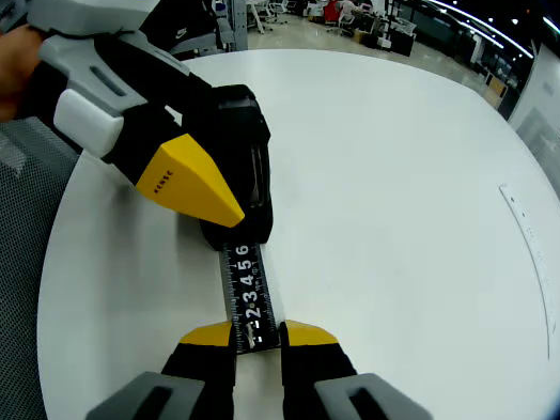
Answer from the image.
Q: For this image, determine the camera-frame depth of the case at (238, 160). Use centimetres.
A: about 10.7 centimetres
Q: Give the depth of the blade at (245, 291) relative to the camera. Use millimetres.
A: about 119 millimetres
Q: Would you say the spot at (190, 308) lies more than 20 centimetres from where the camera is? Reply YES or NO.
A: NO
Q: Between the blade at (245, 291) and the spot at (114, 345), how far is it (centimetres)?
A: about 10.3 centimetres
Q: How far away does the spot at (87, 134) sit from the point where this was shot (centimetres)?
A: about 6.1 centimetres
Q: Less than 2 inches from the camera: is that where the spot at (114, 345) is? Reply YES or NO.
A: NO
